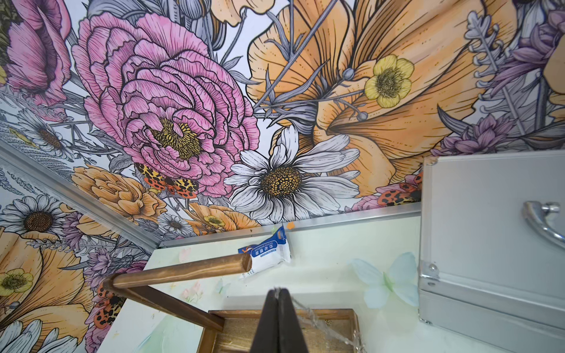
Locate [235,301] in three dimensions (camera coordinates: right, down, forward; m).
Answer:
(-0.097, 0.249, 0.453)

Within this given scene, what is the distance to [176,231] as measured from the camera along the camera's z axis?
0.716 m

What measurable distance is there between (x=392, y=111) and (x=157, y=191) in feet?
1.895

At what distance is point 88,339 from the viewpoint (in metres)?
0.586

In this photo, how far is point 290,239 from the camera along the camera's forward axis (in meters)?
0.491

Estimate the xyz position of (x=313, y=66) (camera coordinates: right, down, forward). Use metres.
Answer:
(0.050, -0.151, 0.271)

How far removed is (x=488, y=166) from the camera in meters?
0.226

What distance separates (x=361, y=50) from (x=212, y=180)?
1.239 ft

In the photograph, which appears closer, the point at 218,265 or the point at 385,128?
the point at 218,265

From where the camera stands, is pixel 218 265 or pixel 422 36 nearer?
pixel 218 265

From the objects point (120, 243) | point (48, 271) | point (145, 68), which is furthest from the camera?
point (120, 243)

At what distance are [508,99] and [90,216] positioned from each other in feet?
3.314

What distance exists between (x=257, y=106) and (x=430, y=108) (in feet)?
0.847

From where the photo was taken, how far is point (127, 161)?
0.477 m

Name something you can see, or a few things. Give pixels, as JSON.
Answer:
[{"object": "thin silver necklace", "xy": [332, 332]}]

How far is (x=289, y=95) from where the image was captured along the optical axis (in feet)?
0.996

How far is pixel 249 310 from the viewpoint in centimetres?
39.5

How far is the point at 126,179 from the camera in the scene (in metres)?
0.532
